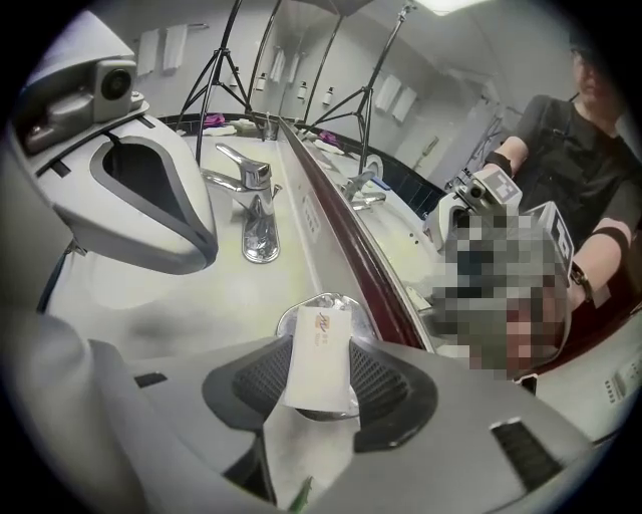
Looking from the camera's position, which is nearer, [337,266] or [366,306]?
[366,306]

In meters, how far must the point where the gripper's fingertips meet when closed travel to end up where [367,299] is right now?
0.057

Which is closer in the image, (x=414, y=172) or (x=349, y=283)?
(x=349, y=283)

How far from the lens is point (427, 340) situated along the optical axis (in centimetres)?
9.0

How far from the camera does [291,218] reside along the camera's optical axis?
1.110 feet

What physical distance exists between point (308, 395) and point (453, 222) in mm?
272

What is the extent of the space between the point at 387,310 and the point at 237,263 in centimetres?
23.1

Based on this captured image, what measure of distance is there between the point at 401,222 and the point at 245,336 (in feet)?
2.182

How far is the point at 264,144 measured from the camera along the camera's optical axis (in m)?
0.671

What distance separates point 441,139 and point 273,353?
6.506ft

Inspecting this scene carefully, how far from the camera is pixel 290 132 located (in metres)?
0.436

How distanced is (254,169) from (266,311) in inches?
9.35

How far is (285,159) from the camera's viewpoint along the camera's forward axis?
48.9 cm

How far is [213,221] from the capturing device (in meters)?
0.076

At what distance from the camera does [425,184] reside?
137.4 centimetres

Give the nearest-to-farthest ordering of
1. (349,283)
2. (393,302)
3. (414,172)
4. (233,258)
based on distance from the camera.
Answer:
(393,302) < (349,283) < (233,258) < (414,172)

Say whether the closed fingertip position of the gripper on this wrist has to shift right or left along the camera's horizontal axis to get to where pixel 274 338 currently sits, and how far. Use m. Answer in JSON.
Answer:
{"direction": "left", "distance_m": 0.029}

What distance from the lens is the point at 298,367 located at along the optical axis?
93 mm

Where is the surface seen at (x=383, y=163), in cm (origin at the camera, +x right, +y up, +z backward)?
(72.4, 118.1, -159.0)

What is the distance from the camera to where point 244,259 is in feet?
0.784

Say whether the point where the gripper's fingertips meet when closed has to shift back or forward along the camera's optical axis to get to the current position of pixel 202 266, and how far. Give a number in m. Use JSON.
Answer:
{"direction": "back", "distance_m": 0.037}

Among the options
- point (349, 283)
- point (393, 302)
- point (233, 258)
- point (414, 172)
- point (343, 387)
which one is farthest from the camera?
point (414, 172)

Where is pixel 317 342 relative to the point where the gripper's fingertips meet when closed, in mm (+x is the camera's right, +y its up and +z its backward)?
(2, -8, 5)

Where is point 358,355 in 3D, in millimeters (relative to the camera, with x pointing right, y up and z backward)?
(23, -64, -88)

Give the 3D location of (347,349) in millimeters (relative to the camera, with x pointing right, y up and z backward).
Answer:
(17, -66, -100)

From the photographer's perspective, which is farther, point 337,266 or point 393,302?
point 337,266

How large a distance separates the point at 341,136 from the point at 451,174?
4.407 ft
